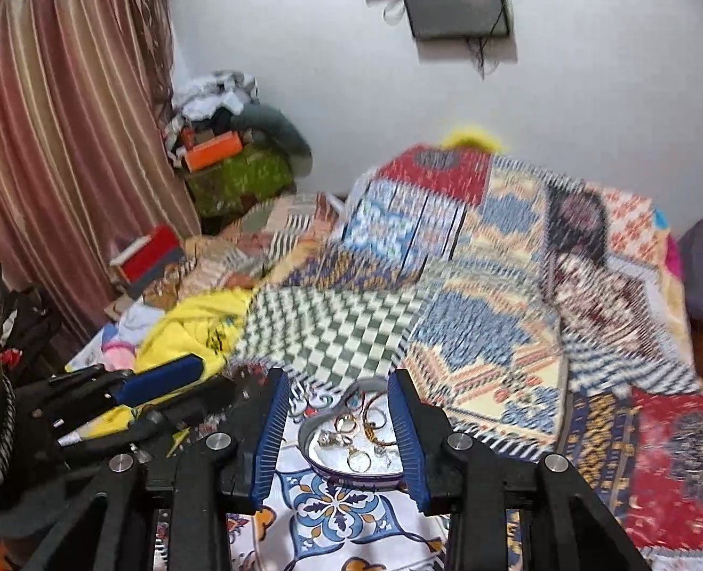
the spot at pixel (509, 302) camera depth - 398 mm.
the spot at pixel (302, 390)/the spot at pixel (87, 287) farther from lens - The spot at pixel (87, 287).
the spot at pixel (581, 368) depth beyond the spot at pixel (506, 491) - 223 mm.
distance the spot at pixel (86, 329) to the spot at pixel (87, 287) - 230 mm.
